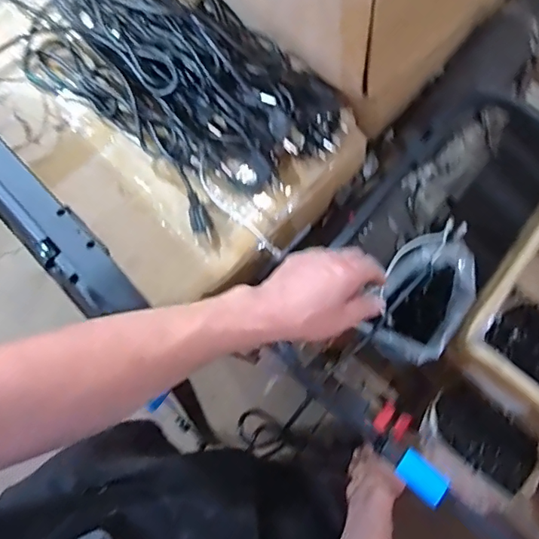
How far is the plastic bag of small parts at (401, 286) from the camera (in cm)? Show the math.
Endpoints: (464, 222), (394, 361)
Actual size ~ 22.9 cm
Apparent size = sqrt((464 - 394)**2 + (361 - 222)**2) = 156 px
Focal length ~ 490 px
Depth = focal length * actual size / apparent size = 490 * 22.9 / 156 = 71.9 cm
